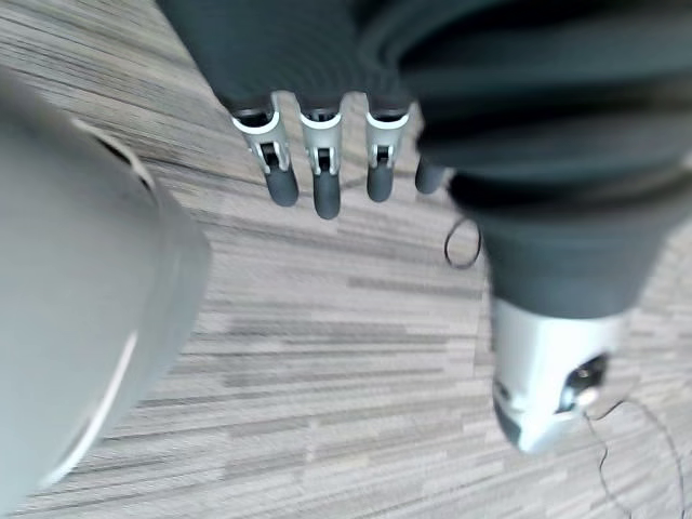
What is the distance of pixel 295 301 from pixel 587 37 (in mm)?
609

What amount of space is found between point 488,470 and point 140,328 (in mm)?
1086

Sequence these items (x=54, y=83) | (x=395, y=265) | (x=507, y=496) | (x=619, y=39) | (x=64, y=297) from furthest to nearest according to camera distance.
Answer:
(x=507, y=496) > (x=395, y=265) > (x=54, y=83) > (x=64, y=297) > (x=619, y=39)

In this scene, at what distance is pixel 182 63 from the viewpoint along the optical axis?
1.686 ft

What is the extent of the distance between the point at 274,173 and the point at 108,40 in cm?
50.1

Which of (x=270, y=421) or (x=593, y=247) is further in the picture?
(x=270, y=421)

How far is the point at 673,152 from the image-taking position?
5.3 cm

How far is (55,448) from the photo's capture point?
0.125 metres

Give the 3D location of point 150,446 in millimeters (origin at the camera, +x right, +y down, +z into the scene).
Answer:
(-326, 280, 521)

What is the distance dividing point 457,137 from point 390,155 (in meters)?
0.142

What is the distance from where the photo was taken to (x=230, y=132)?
0.556 meters

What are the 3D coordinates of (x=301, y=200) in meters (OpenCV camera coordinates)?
(-0.105, -0.131, 0.625)

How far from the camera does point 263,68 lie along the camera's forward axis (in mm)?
67

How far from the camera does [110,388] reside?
0.444 feet

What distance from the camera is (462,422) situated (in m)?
0.886

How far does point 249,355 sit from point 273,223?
244 mm

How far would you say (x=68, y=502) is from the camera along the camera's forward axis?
1.541ft

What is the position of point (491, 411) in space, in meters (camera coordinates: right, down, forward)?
(0.387, 0.407, 0.943)

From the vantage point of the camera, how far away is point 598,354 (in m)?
0.107

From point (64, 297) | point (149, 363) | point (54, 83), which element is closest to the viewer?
point (64, 297)

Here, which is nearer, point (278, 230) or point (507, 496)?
point (278, 230)

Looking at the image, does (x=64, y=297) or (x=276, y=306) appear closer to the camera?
(x=64, y=297)

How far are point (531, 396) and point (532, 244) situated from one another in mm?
144
